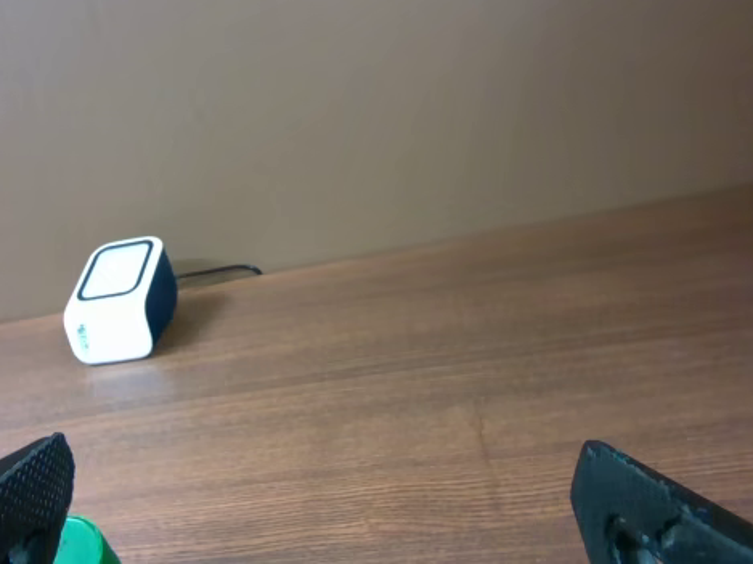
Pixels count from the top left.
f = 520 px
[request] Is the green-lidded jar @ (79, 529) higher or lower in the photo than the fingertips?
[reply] lower
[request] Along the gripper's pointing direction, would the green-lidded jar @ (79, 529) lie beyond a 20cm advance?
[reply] nope
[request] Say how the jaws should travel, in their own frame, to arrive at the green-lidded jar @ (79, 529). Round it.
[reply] left: 11cm, down: 13cm, forward: 9cm
